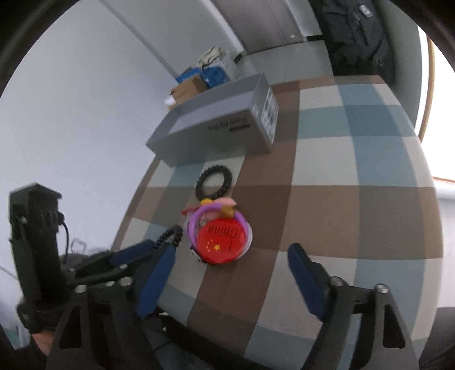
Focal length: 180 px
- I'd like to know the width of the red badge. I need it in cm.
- 4.0 cm
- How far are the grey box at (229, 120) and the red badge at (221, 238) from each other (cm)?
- 11.2 cm
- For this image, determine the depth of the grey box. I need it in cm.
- 16.2 cm
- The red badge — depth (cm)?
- 13.7 cm
